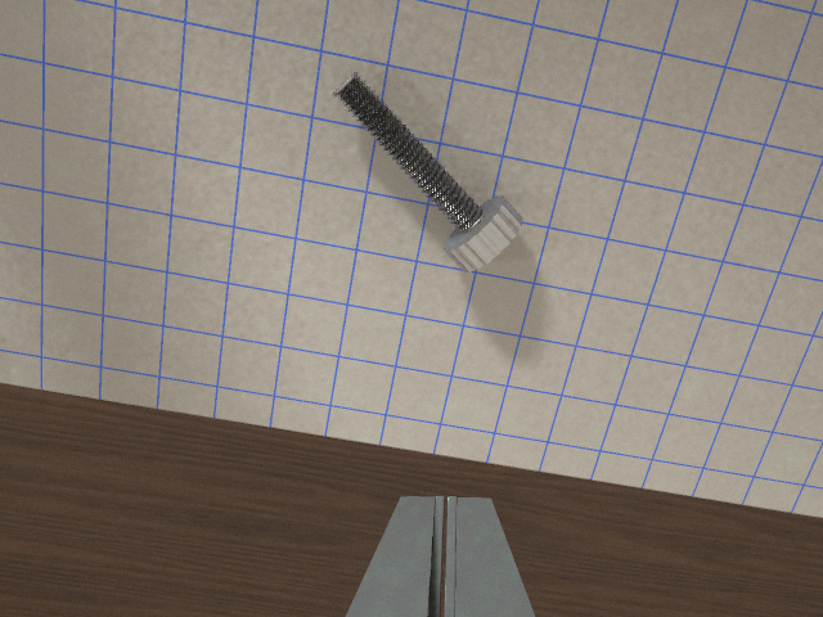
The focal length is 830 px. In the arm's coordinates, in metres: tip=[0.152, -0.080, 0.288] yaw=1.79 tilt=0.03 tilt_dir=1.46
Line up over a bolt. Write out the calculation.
Bolt: at (471, 221)
Where the gripper would land: (444, 193)
Error right in the picture ≈ 0.013 m
Error up in the picture ≈ -0.013 m
Picture right, in the arm's axes = (cos(yaw), sin(yaw)) = (cos(1.79), sin(1.79)) = (-0.217, 0.976)
Picture up, in the arm's axes = (-sin(yaw), cos(yaw)) = (-0.976, -0.217)
Move = error right × picture right + error up × picture up = 0.013 × (-0.217, 0.976) + (-0.013) × (-0.976, -0.217) = (0.010, 0.016) m
Target = tip + move = (0.152, -0.080) + (0.010, 0.016) = (0.162, -0.064) m
Distance to move = √(0.010² + 0.016²) = 0.019 m
Lined up to begin with (within 0.02 m)? 0.019 < 0.02, so yes
